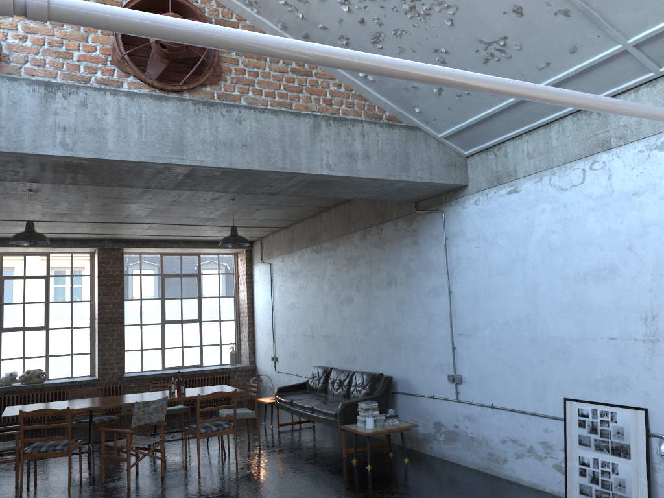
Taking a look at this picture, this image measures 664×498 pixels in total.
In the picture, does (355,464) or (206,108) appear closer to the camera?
(206,108)

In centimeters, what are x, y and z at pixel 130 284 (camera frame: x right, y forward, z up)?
(-486, 1384, -87)

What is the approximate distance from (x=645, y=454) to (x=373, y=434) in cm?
319

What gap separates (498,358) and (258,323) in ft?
27.2

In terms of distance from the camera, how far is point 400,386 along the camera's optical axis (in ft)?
27.5

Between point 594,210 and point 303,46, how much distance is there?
3.91 meters

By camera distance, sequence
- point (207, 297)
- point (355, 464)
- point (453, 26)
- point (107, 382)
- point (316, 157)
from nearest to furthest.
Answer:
point (453, 26), point (316, 157), point (355, 464), point (107, 382), point (207, 297)

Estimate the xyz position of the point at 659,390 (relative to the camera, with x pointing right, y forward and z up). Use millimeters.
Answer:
(2762, 4846, -1188)

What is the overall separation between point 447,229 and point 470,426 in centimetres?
246

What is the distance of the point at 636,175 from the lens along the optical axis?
505cm

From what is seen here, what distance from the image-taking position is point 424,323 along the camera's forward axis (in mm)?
7858

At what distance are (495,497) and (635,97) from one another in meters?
4.06

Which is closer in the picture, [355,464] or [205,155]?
[205,155]

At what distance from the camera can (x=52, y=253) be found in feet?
43.1

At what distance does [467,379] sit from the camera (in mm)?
7043

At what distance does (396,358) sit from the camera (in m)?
8.47

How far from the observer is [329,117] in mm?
6297

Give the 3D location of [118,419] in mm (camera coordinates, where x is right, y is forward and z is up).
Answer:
(-3358, 9037, -2685)

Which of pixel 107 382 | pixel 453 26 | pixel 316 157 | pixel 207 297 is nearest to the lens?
pixel 453 26

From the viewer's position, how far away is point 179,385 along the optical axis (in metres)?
8.53

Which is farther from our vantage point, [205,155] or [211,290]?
[211,290]

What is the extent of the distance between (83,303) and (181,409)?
529 cm

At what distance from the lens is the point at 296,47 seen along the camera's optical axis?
2553 mm
